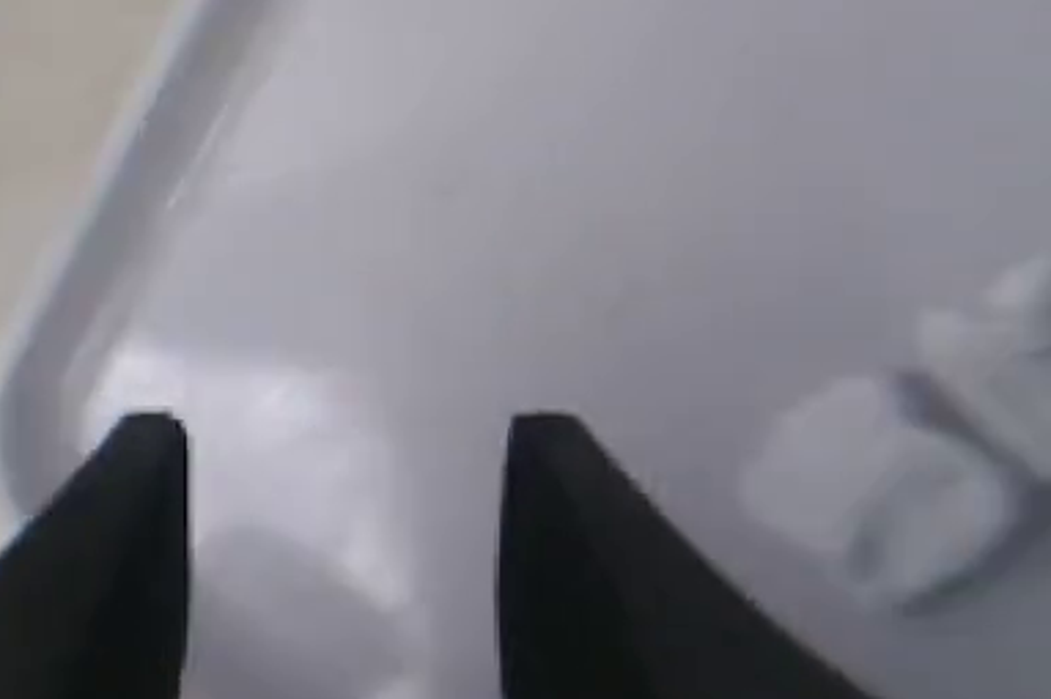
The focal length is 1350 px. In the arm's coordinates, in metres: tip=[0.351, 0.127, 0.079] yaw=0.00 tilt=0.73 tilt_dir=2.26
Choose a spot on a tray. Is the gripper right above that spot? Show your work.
Tray: pixel (198, 100)
Where the gripper would land: (663, 469)
Error right in the image ~ -0.089 m
Error up in the image ~ 0.066 m
Image right, in the arm's axes = (cos(yaw), sin(yaw)) = (cos(0.00), sin(0.00)) = (1.000, 0.000)
Image up, in the arm's axes = (-sin(yaw), cos(yaw)) = (0.000, 1.000)
Move = error right * image right + error up * image up = -0.089 * (1.000, 0.000) + 0.066 * (0.000, 1.000) = (-0.089, 0.066) m
New position = tip + move = (0.351, 0.127) + (-0.089, 0.066) = (0.262, 0.193) m
Distance to move = sqrt((-0.089)**2 + 0.066**2) = 0.111 m
Lined up (within 0.02 m)? 0.111 >= 0.02, so no
